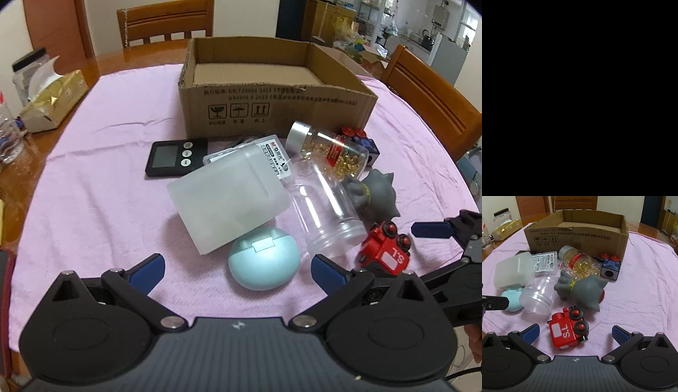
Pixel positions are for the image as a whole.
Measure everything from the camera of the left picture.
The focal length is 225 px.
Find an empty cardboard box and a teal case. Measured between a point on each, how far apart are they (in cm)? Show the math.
Empty cardboard box: at (271, 99), depth ≈ 22.6 cm
Teal case: at (263, 264), depth ≈ 16.3 cm
Offset across the image ≈ 16.1 cm
Depth offset = 22.6 − 16.3 = 6.3 cm
Distance = √(offset across the image² + depth offset²) = √(16.1² + 6.3²) = 17.3 cm
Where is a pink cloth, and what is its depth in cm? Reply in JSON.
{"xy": [90, 181], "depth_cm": 22.3}
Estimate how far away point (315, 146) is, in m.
0.226
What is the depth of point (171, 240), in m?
0.192
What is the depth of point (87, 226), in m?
0.191
